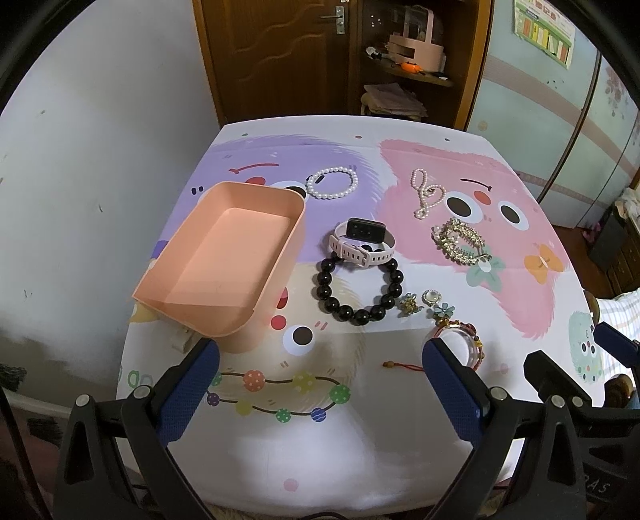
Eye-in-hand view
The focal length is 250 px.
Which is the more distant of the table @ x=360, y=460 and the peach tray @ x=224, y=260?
The peach tray.
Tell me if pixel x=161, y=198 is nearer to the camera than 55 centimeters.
No.
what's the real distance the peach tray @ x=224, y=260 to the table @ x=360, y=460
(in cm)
24.7 centimeters.
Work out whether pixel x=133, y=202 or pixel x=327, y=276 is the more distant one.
Pixel x=133, y=202.
